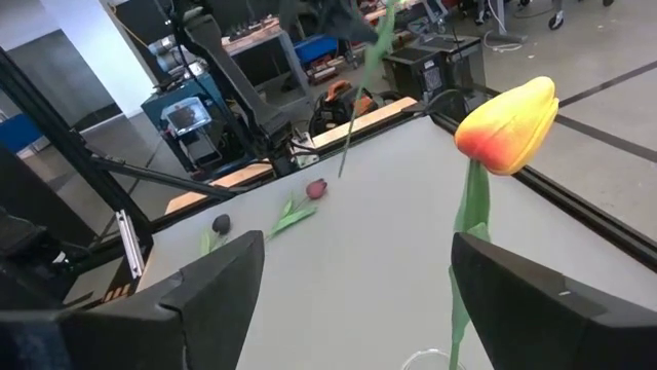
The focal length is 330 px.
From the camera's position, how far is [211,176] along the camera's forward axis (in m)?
2.752

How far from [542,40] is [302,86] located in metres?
2.185

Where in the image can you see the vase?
(429,361)

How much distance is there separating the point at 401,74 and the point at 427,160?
184.3 cm

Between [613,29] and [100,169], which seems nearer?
[100,169]

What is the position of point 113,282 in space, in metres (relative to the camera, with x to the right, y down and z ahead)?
(-1.495, 0.660, 2.266)

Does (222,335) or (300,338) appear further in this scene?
(300,338)

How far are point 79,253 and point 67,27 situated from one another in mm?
4668

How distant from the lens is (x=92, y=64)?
168.12 inches

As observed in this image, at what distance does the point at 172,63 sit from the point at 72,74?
2.854 metres

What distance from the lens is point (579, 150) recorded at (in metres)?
1.706

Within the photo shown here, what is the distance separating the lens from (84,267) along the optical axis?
2.591ft

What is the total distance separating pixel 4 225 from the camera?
2.340 feet

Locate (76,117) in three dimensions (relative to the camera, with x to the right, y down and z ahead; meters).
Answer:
(-3.404, -0.921, 4.402)

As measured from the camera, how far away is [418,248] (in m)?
0.484

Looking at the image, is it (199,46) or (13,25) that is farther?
(13,25)

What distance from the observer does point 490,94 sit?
8.352 ft

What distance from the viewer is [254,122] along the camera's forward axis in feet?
2.290
